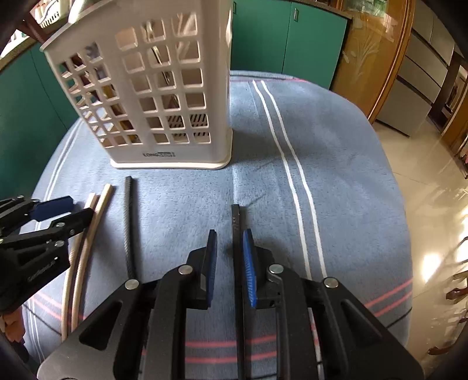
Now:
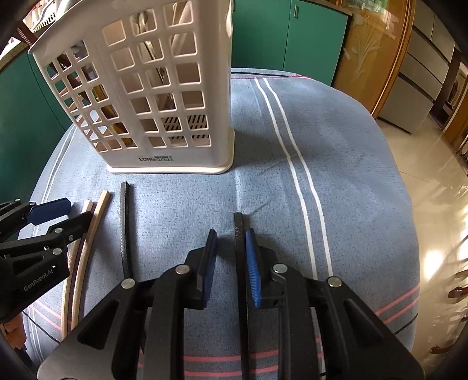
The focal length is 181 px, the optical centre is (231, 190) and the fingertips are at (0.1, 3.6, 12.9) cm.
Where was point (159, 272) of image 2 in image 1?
[160, 260]
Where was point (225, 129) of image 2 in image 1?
[224, 128]
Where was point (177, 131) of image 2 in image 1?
[180, 128]
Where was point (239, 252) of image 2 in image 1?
[237, 244]
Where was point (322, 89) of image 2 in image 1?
[317, 92]
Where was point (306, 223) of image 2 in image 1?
[298, 215]
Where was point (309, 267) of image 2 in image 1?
[301, 257]
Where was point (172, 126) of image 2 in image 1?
[175, 124]
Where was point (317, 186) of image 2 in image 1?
[309, 181]
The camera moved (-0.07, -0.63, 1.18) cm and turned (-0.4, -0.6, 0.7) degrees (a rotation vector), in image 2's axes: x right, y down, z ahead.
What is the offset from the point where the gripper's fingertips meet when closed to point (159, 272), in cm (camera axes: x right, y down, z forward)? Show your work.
Same point in image 1: (160, 260)
Lens distortion: too large to triangulate
Depth: about 11.7 cm
Right of the camera: about -5.4 cm
Down from the camera: about 6.2 cm
From the fingertips = (right, down, depth) - fingertips = (-5.4, 6.2, 11.7) - (0.1, 3.6, 12.9) = (-5.5, 2.6, -1.2) cm
If I closed now, would that point be between the fingertips? no
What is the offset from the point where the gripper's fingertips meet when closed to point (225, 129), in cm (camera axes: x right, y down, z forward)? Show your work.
Same point in image 1: (224, 128)
Lens distortion: small
Without the rotation = (224, 128) rotated by (0.4, 0.6, -0.7) degrees = (225, 127)
Parallax in y = 127 - 129 = -2 px, too small to triangulate
Depth: about 12.3 cm
Right of the camera: about -0.5 cm
Down from the camera: about -4.3 cm
From the fingertips = (right, down, depth) - fingertips = (-0.5, -4.3, 12.3) - (0.1, 3.6, 12.9) = (-0.6, -7.9, -0.6) cm
If I closed now, would that point be between the fingertips? no
